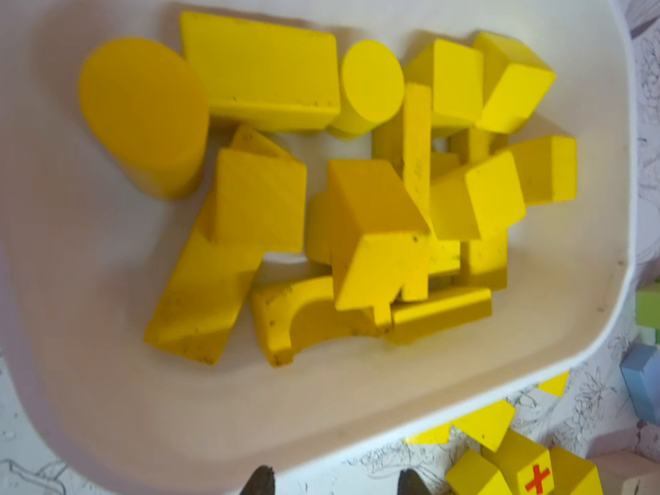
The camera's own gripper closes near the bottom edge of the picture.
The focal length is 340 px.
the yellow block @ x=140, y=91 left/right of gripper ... left
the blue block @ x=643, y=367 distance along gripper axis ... 0.16m
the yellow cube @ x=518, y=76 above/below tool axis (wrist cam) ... up 0.10m
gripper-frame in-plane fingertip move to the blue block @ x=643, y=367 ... right 0.25m; down 0.08m
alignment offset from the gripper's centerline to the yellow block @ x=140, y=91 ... left 0.05m; up 0.09m
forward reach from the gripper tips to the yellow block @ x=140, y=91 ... 0.04m
